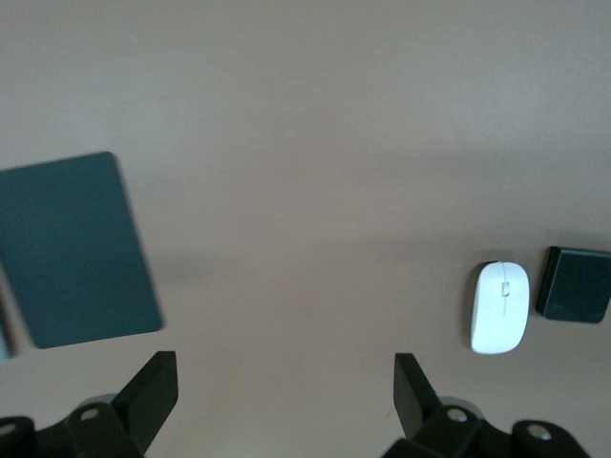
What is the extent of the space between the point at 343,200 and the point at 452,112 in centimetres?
14.4

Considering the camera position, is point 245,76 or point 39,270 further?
point 39,270

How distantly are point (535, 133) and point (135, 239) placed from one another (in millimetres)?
441

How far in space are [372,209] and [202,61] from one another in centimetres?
22.8

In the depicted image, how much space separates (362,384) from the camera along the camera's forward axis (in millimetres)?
452

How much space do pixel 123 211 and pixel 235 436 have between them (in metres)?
0.310

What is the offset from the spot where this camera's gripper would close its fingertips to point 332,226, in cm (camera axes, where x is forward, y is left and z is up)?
(24.0, -3.7, 6.9)

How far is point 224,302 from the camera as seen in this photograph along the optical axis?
423mm

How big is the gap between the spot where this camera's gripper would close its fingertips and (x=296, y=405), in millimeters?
331

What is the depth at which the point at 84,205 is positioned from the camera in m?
0.392

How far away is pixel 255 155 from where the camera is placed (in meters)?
0.384

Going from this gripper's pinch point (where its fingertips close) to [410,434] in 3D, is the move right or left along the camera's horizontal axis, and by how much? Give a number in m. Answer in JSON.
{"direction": "right", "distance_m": 0.043}

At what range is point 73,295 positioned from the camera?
41.7 centimetres

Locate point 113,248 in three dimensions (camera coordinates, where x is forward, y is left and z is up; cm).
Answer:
(40.4, 21.5, -1.7)

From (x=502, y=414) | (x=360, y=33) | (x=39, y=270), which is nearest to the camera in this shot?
(x=360, y=33)

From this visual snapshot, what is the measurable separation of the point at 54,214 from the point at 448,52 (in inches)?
17.35

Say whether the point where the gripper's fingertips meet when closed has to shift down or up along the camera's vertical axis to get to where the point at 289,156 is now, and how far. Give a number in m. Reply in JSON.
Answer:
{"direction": "up", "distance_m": 0.142}

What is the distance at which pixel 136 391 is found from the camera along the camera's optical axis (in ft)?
0.386

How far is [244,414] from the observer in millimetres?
460

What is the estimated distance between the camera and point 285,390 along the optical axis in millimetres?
453

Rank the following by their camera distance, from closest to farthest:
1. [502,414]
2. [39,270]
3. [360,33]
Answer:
[360,33] < [39,270] < [502,414]

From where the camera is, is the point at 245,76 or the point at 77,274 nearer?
the point at 245,76

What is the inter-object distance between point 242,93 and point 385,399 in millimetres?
392

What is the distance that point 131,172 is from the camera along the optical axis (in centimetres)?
38.6

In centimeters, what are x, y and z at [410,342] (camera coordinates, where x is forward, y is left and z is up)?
(44.0, -12.2, -13.0)

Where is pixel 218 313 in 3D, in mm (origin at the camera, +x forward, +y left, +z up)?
(426, 104, -93)
